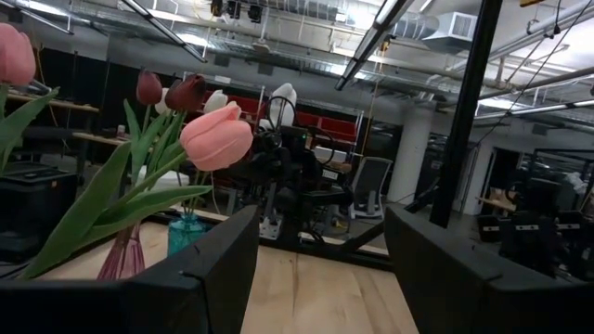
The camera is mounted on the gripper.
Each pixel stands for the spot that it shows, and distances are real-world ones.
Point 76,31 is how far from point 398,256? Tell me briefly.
The straight-line distance between point 398,256 and point 76,31 is 6.16 m.
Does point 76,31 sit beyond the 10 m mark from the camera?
nope
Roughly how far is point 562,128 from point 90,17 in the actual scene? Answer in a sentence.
A straight line from point 562,128 to point 90,17 would be 7.50 m long.
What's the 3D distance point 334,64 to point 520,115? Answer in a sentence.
The real-world distance between point 334,64 and point 520,115 is approximately 3.09 m.
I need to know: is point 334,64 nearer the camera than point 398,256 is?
nope
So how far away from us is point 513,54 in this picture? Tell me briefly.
Point 513,54 has a depth from the camera of 3.63 m.
